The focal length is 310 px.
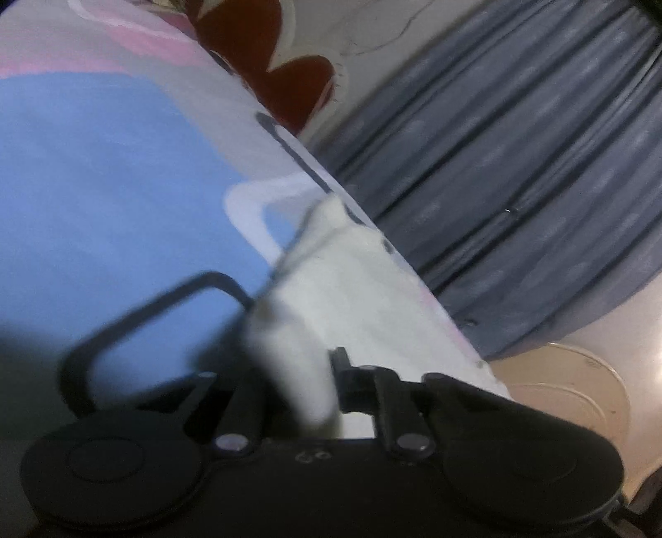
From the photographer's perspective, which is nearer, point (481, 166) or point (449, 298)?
point (481, 166)

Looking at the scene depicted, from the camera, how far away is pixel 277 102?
1122 mm

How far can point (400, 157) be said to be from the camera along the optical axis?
104.5 centimetres

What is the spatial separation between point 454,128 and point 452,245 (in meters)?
0.459

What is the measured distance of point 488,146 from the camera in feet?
3.104

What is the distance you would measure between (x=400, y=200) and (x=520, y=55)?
0.817m

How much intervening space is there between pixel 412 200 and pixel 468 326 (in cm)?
53.5

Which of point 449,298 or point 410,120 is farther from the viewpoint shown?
point 449,298

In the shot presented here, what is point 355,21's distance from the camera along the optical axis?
974mm

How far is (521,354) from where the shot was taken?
44.97 inches

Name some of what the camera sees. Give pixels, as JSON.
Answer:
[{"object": "bed sheet", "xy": [104, 174]}, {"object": "garment", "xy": [364, 298]}]

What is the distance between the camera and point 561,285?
97.0 centimetres

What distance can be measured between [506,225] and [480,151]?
11.79 inches

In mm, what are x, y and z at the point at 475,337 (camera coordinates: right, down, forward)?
(603, 216, 1111)

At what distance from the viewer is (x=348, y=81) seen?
1.068m

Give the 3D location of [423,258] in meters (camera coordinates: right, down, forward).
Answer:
(0.405, -0.098, 1.200)

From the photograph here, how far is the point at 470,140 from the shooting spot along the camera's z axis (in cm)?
95.6
